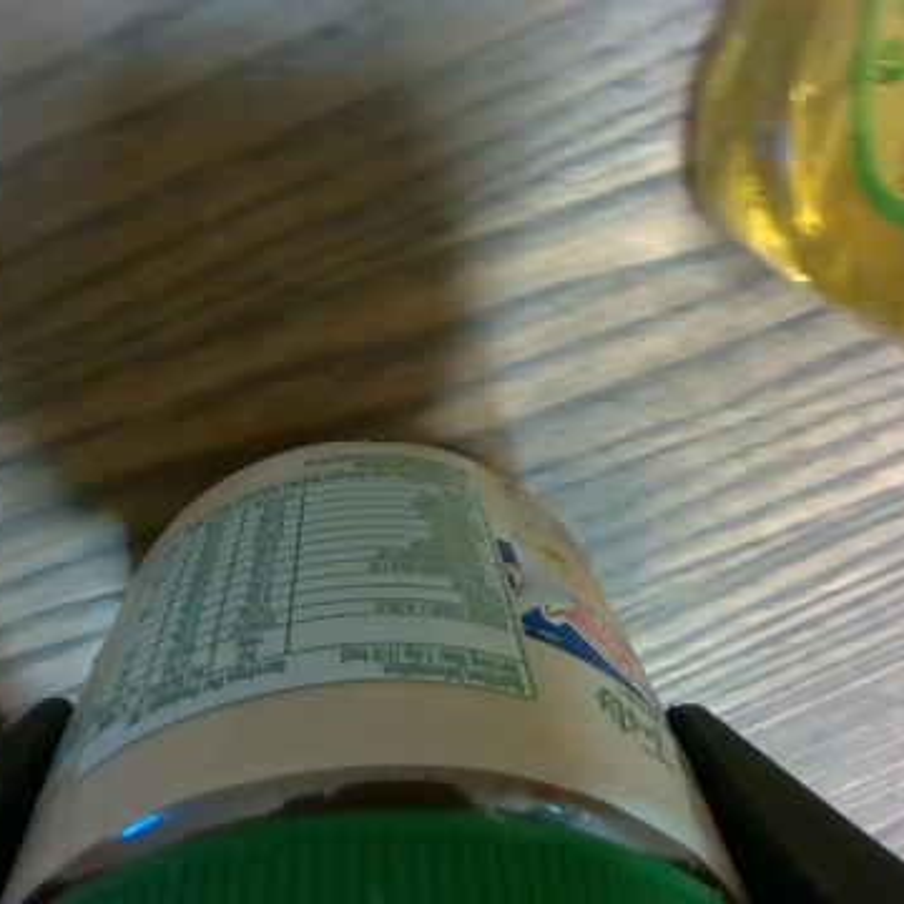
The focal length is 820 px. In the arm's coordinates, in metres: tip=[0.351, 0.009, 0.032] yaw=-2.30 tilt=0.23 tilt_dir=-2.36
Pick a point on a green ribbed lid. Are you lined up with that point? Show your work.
Green ribbed lid: at (395, 855)
Going straight down, the gripper lands at: (343, 570)
Offset right in the image ≈ -0.007 m (measured in the arm's xy plane; from this camera angle, the point appears right of the landing spot)
Offset up in the image ≈ 0.022 m (measured in the arm's xy plane; from this camera angle, the point appears below the landing spot)
Image right, in the arm's axes = (cos(yaw), sin(yaw)) = (cos(-2.30), sin(-2.30)) = (-0.666, -0.746)
Image up, in the arm's axes = (-sin(yaw), cos(yaw)) = (0.746, -0.666)
Move = offset right × image right + offset up × image up = -0.007 × (-0.666, -0.746) + 0.022 × (0.746, -0.666) = (0.021, -0.009) m
New position = tip + move = (0.351, 0.009) + (0.021, -0.009) = (0.372, 0.000) m
Length of the move = √(0.021² + (-0.009)²) = 0.023 m
Lined up (within 0.02 m)? 0.023 ≥ 0.02, so no
